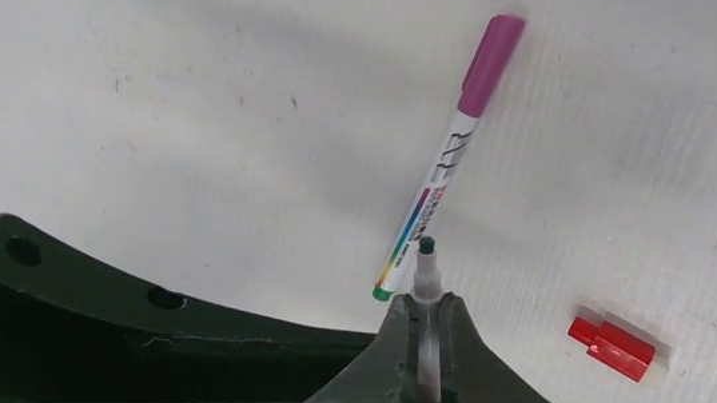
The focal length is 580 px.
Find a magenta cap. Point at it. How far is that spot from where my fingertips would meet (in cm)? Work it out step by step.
Where the fingertips would meet: pixel (432, 309), depth ≈ 14.9 cm
Magenta cap: pixel (505, 27), depth ≈ 21.9 cm
Ahead = object depth - fingertip depth = 21.9 - 14.9 = 7.0 cm
Right of the fingertips ≈ 2.7 cm
Down from the fingertips ≈ -9.9 cm
Total distance = sqrt(ahead^2 + right^2 + down^2) = sqrt(7.0^2 + 2.7^2 + (-9.9)^2) = 12.4 cm
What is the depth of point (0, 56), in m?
0.379
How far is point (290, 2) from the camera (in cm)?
26.9
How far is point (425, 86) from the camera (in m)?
0.249
